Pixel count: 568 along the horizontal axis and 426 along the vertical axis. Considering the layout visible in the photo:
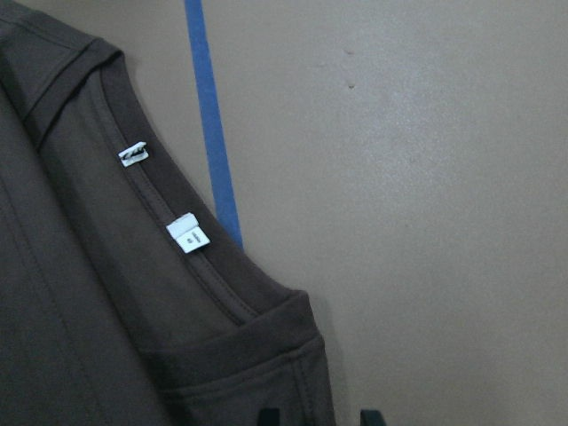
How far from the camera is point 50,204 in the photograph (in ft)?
0.66

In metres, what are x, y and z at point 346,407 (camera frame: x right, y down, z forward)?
(0.024, 0.077, 0.162)

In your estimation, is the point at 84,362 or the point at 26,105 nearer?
the point at 84,362

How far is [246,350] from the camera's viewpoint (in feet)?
0.56

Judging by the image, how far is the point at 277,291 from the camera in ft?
0.58

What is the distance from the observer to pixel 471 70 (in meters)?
0.21

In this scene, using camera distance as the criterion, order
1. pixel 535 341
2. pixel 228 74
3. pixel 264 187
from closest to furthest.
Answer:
1. pixel 535 341
2. pixel 264 187
3. pixel 228 74

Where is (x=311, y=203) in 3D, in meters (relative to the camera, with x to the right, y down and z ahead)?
(0.013, -0.004, 0.193)

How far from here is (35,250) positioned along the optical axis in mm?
194

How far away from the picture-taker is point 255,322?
172 millimetres

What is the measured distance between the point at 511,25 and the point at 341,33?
0.290ft

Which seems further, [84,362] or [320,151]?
[320,151]

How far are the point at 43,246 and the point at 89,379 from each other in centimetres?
6.7

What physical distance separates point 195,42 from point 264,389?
0.19m

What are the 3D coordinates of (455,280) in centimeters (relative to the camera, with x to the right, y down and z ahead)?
(7.2, 2.9, 17.4)

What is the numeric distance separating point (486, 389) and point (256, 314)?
0.10 metres

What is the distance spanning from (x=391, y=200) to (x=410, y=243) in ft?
0.07

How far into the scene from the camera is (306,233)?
18.8 centimetres

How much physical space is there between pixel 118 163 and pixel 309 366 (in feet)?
0.44

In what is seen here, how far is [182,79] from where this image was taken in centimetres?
22.5

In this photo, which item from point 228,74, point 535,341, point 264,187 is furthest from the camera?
point 228,74

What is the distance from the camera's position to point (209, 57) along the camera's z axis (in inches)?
8.98

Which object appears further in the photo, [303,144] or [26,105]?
[26,105]
